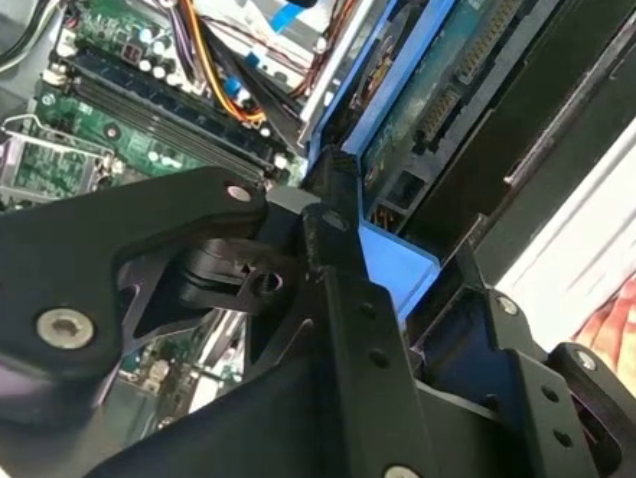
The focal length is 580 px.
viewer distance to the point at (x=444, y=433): 0.08m
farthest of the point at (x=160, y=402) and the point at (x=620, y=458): the point at (x=160, y=402)
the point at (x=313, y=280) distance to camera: 0.10m
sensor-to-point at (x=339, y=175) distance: 0.14m
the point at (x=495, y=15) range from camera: 0.12m
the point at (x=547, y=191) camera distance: 0.22m
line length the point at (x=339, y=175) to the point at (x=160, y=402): 0.35m
